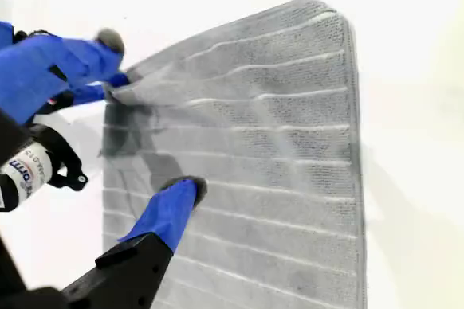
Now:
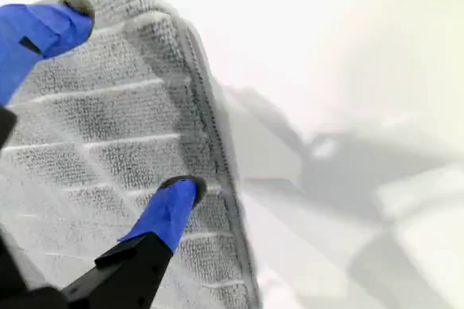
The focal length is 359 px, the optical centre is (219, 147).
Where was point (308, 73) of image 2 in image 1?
[431, 56]
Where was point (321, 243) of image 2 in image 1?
[428, 180]
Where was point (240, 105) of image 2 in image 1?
[378, 78]
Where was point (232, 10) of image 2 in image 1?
[383, 19]
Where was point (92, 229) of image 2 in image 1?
[243, 172]
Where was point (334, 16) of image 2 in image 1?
[452, 21]
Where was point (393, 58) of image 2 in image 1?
out of view
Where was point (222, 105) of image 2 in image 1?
[365, 78]
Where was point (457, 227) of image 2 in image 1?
out of view
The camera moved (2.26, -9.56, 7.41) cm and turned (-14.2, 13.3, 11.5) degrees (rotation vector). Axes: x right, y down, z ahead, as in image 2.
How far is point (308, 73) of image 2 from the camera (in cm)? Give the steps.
Same point in image 1: (431, 56)
Lens distortion: small
Without the rotation = (431, 56) rotated by (14.2, -13.3, -11.5) degrees = (316, -66)
Shift in y = -66 - 73 = -139 px
Pixels from centre = -66 - 147 = -213 px
Depth = (focal length · move down - pixels from centre · move ahead) / shift = (359 · (-9.56) - (-213) · 7.41) / (-139) = (-3432.04 - (-1578.33)) / (-139) = -1853.71 / (-139) = 13.3 cm
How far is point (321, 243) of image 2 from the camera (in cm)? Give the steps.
Same point in image 1: (428, 180)
Lens distortion: small
Without the rotation = (428, 180) rotated by (14.2, -13.3, -11.5) degrees = (325, 60)
Shift in y = 60 - 243 = -183 px
Pixels from centre = 60 - 147 = -87 px
Depth = (focal length · move down - pixels from centre · move ahead) / shift = (359 · (-9.56) - (-87) · 7.41) / (-183) = (-3432.04 - (-644.67)) / (-183) = -2787.37 / (-183) = 15.2 cm
